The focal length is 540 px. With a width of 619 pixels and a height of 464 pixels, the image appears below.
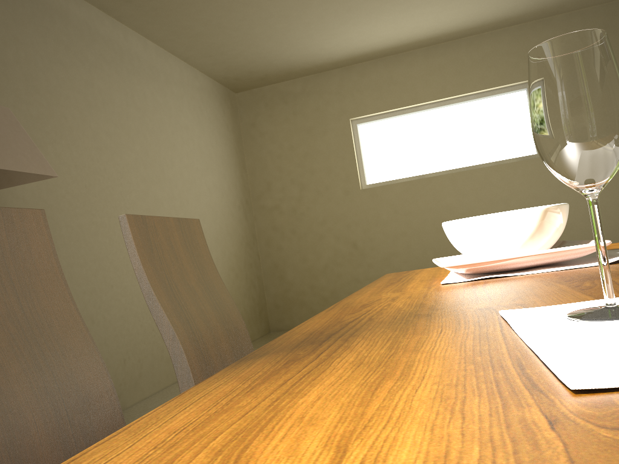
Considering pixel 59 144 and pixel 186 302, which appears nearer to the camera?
pixel 186 302

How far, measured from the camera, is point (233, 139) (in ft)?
21.0

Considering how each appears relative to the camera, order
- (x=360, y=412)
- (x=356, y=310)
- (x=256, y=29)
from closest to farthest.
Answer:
(x=360, y=412) < (x=356, y=310) < (x=256, y=29)

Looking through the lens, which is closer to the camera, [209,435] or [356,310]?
[209,435]

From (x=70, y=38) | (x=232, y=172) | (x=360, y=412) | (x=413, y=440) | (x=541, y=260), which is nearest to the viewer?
(x=413, y=440)

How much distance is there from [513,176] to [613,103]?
5763 millimetres

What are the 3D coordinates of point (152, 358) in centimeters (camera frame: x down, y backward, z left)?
(97, -412, 120)

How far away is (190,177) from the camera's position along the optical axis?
517 cm

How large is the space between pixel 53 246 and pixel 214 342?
17.7 inches

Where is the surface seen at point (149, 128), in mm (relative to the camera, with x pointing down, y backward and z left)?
(-884, -4598, 1371)

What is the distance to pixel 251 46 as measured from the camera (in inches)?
209

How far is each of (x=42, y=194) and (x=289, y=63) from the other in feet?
11.2

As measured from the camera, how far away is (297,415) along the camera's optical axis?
31 cm

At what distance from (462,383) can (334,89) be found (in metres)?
6.29

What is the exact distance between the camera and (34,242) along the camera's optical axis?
0.83 metres

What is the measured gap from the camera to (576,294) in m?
0.61

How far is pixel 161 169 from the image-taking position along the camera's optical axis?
4.69m

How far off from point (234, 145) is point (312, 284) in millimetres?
1907

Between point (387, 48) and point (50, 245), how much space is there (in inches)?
220

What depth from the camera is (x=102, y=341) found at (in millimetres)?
3598

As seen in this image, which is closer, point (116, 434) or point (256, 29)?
point (116, 434)

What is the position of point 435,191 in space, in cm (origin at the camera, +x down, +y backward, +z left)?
(-46, -603, -142)

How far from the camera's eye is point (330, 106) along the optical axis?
6.36 meters
